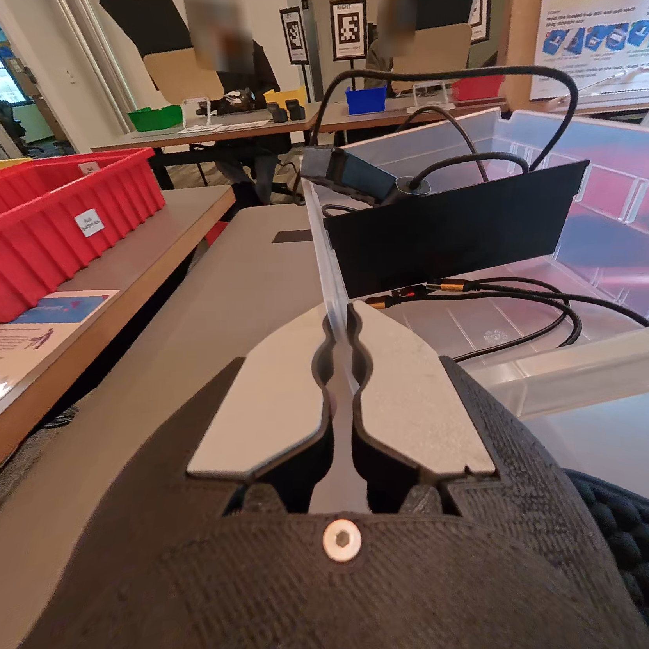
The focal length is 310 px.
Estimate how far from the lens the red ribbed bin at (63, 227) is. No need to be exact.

18 inches.

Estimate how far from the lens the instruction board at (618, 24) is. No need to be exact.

17 inches.

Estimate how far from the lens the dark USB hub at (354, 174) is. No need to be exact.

9 inches.

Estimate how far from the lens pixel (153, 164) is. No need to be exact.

74 inches.

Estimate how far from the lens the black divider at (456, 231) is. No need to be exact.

9 inches.

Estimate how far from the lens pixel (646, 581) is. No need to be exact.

6 inches.

